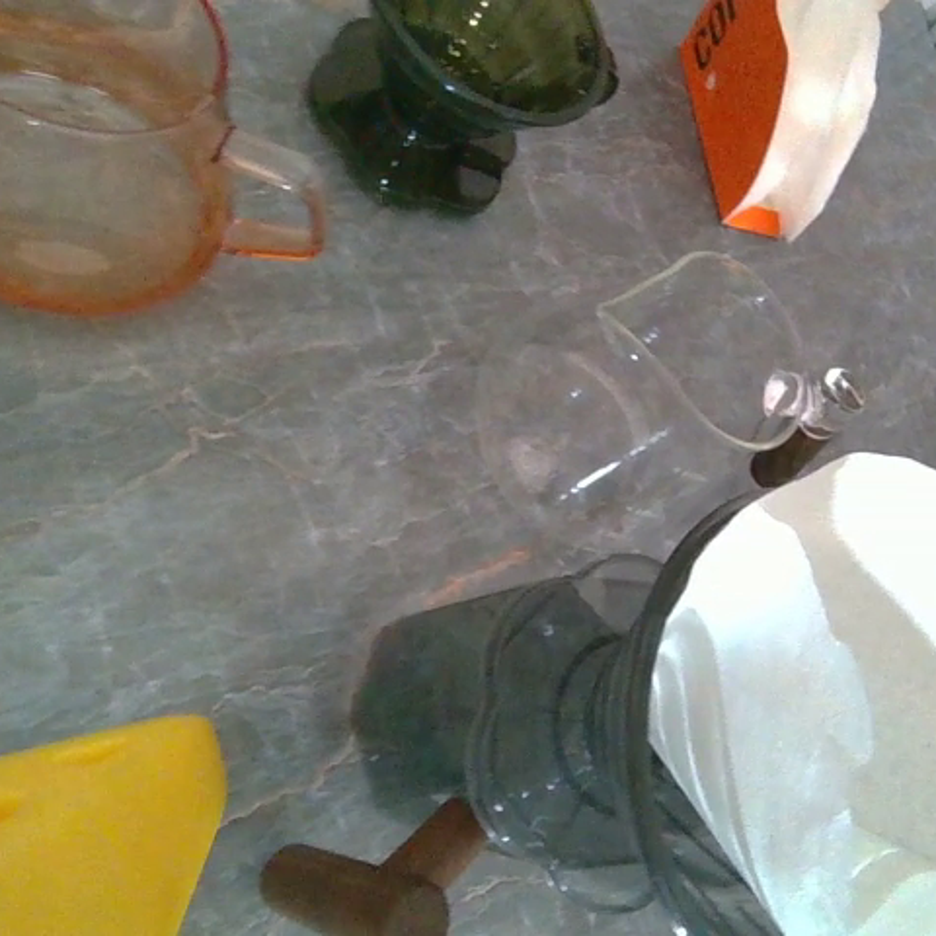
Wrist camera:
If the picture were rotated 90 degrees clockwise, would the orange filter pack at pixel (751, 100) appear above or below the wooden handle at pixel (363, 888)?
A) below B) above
A
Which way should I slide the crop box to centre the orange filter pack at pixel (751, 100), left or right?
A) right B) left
A
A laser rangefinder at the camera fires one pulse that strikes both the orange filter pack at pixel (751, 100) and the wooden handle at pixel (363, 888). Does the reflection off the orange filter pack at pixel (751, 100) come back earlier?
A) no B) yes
A
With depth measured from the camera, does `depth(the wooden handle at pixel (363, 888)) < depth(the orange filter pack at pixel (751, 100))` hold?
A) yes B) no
A
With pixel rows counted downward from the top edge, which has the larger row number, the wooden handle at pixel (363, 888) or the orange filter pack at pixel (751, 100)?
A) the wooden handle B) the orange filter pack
A
